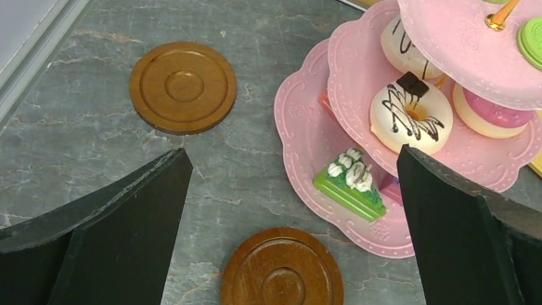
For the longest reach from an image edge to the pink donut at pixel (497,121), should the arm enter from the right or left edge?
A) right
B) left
B) left
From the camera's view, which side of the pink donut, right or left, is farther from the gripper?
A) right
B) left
A) right
